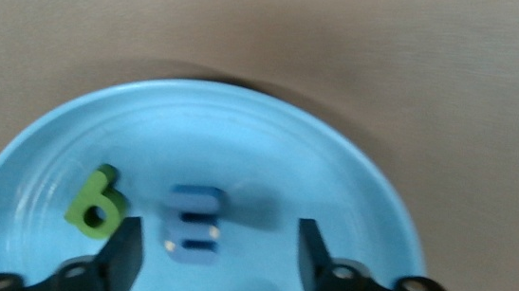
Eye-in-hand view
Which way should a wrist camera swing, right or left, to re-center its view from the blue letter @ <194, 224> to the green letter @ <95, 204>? left
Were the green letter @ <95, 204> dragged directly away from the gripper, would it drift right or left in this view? left
